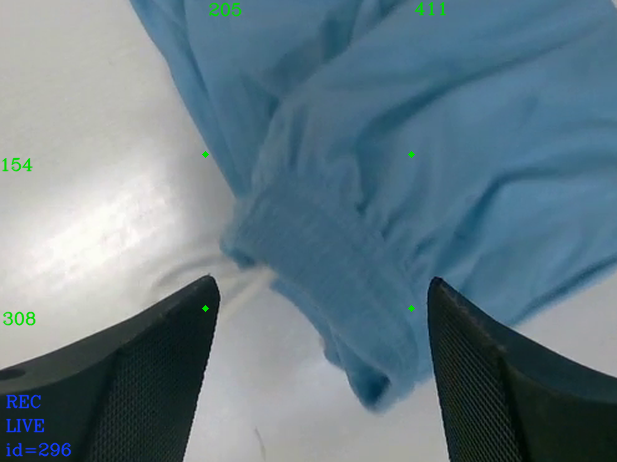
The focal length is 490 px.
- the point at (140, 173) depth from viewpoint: 27 centimeters
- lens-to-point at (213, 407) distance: 30 centimeters
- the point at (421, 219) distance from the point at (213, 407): 17 centimeters
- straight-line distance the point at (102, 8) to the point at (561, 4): 25 centimeters
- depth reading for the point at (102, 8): 25 centimeters
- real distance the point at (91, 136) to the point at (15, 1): 7 centimeters
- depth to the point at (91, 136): 26 centimeters
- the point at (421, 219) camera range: 26 centimeters
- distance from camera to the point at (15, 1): 25 centimeters
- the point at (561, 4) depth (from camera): 27 centimeters
